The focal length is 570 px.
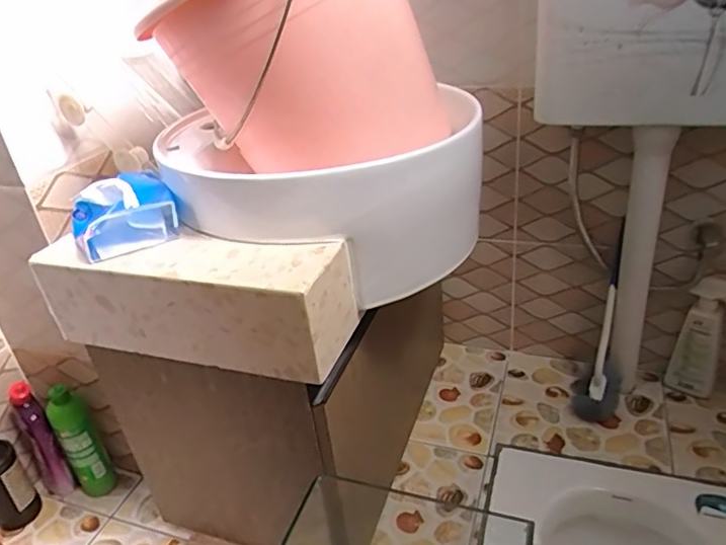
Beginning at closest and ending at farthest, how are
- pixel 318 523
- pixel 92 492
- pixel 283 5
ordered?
pixel 283 5 < pixel 318 523 < pixel 92 492

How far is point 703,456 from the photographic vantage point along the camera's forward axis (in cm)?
97.2

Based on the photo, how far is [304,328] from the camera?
1.883 feet

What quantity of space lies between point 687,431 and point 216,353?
0.859m

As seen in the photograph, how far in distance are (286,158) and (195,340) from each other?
0.799 feet

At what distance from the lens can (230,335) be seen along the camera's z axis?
617mm

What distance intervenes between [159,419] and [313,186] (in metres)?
0.420

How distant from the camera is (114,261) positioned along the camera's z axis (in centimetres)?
64.3

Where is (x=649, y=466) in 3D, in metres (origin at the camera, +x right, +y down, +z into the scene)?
(0.491, 0.332, 0.973)

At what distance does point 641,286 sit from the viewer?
3.477 ft

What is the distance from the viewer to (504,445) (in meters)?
1.042

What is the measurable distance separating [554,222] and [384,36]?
0.538 metres

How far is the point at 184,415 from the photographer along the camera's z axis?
2.510 ft

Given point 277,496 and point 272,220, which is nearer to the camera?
point 272,220

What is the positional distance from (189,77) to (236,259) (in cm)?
24.1

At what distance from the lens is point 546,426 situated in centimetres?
106.2

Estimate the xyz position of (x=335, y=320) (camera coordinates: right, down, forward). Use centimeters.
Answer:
(-3.0, 5.3, 62.6)

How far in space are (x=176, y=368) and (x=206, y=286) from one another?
0.186 m

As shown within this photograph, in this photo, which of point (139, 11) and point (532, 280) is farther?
point (532, 280)

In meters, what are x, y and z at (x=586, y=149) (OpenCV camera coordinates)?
(0.378, -0.208, 0.961)

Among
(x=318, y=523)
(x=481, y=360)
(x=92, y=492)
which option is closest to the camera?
(x=318, y=523)

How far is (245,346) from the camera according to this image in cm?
61.8

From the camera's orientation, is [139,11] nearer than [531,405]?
Yes
